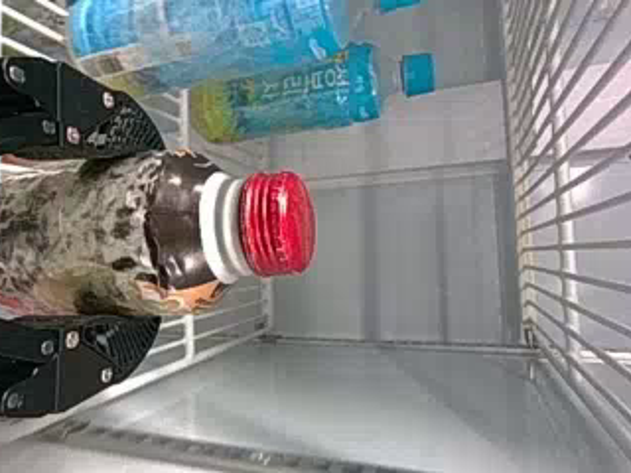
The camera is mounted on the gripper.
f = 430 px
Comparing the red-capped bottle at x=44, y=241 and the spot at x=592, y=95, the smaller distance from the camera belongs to the red-capped bottle at x=44, y=241.
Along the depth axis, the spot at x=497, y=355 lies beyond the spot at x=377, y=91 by 7.0 cm.
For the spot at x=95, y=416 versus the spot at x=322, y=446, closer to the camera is the spot at x=322, y=446.
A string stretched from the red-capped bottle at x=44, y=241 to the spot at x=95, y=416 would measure 15.3 cm.
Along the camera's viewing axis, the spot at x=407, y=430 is 23.0 cm out.
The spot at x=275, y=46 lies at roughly 22.5 cm from the camera.
